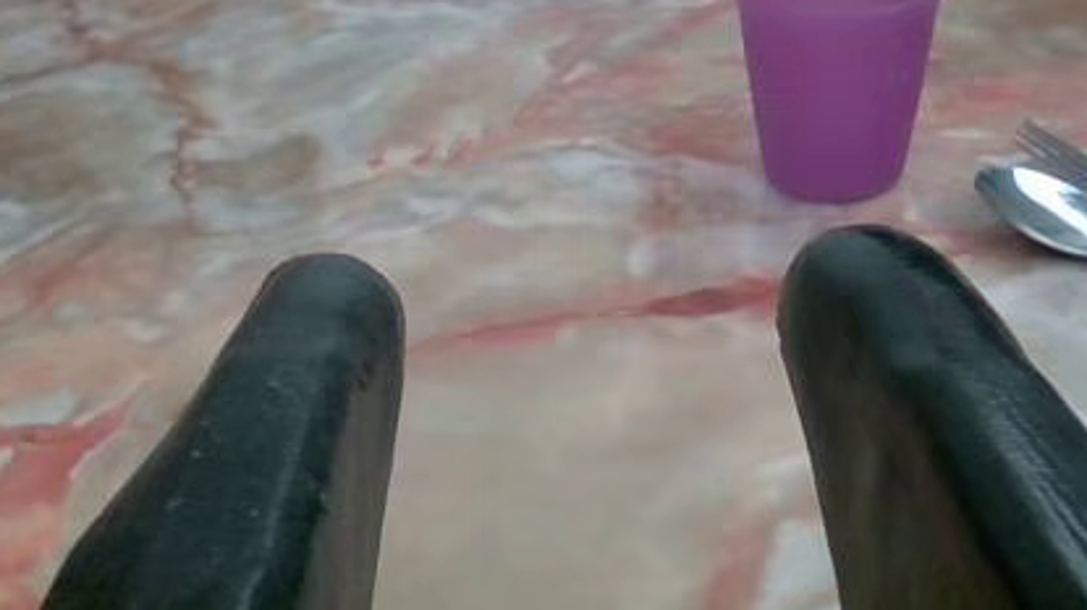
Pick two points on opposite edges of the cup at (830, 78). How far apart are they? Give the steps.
Actual size ≈ 6.3 cm
Edge pixels: (750, 78), (923, 78)
Apparent size = 923 − 750 = 173 px
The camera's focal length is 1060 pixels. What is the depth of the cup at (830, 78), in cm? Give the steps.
Distance = focal length × actual size / apparent size = 1060 × 6.3 / 173 = 38.6 cm
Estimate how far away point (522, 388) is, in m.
0.343
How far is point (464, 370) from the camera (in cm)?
35.5
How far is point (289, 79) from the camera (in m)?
0.639
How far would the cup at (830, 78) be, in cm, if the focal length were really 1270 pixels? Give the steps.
Distance = focal length × actual size / apparent size = 1270 × 6.3 / 173 = 46.2 cm
